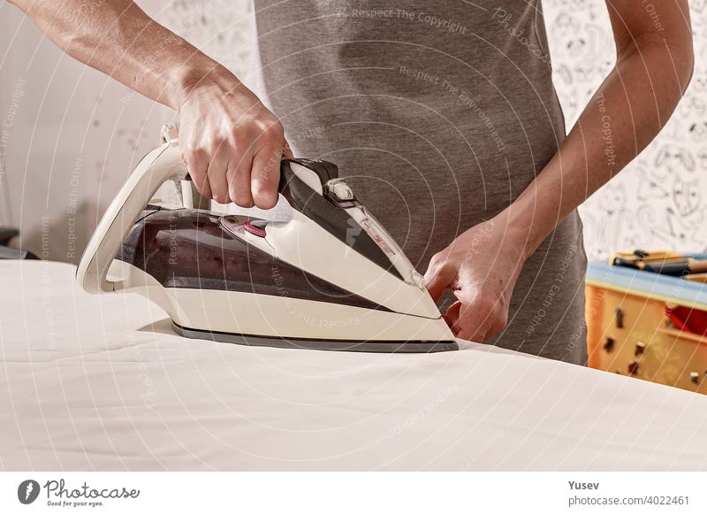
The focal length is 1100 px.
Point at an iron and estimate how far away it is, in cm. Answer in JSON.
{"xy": [265, 264], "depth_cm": 86.1}
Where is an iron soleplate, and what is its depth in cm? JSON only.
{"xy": [315, 342], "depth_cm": 84.5}
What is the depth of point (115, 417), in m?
0.697
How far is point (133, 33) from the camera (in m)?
0.848
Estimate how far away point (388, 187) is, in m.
1.034
